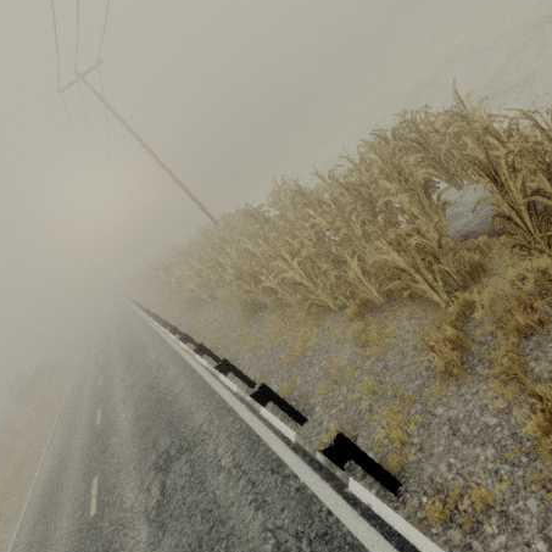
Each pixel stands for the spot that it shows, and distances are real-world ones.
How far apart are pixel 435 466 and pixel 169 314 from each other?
18.1 meters

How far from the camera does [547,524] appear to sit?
3.08 metres

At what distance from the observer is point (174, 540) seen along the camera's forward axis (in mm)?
6116

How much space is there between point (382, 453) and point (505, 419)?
142 cm

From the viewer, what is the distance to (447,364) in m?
4.58

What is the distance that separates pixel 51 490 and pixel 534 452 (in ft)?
47.2

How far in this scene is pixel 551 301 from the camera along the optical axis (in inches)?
168

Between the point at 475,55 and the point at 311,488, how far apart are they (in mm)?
15367

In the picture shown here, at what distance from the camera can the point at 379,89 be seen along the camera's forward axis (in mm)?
25041

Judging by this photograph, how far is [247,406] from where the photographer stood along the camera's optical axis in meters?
7.47

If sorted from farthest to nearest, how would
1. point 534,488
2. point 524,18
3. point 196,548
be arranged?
point 524,18, point 196,548, point 534,488

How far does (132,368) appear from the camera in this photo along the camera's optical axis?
668 inches

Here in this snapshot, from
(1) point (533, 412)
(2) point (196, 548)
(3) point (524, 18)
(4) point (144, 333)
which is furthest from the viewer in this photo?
(4) point (144, 333)

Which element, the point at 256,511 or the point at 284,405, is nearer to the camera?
the point at 256,511

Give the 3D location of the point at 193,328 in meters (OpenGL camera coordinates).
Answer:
(-3.03, -1.85, -14.55)

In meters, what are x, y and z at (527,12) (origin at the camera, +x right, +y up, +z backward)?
(8.75, 9.18, -12.68)

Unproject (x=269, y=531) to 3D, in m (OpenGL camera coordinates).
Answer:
(-0.07, -2.95, -4.87)

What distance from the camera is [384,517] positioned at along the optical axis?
2956 mm

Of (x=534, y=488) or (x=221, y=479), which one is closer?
(x=534, y=488)

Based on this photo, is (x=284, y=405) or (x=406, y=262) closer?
(x=406, y=262)

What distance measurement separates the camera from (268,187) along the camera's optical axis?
31320mm
